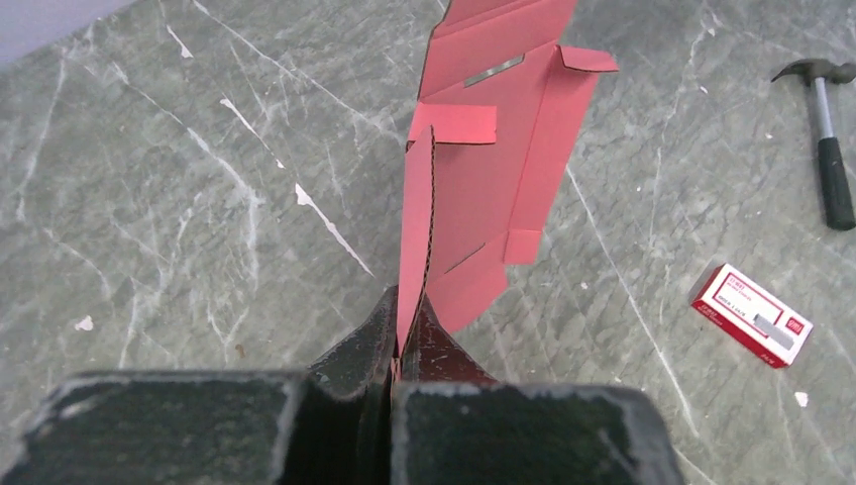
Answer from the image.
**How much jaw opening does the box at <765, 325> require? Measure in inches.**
1.6 inches

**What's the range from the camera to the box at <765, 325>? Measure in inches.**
11.8 inches

